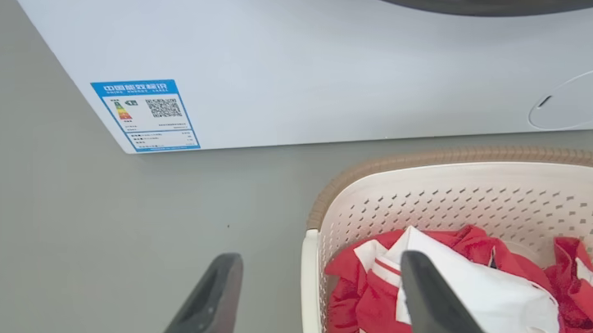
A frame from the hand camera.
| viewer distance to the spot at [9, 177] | 47.4 cm |
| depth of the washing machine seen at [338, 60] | 35.7 cm |
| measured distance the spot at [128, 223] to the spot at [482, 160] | 36.4 cm |
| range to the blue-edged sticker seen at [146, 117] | 40.2 cm |
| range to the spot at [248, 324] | 39.3 cm |
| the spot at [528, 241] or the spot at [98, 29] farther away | the spot at [528, 241] |
